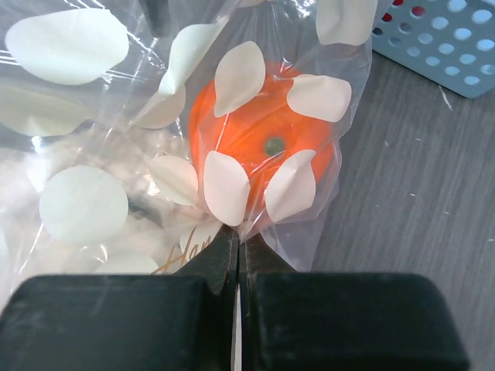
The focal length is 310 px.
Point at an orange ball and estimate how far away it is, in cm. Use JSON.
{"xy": [264, 131], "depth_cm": 10.8}
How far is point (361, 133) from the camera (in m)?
0.229
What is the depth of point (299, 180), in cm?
10.6
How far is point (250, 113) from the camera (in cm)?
11.0
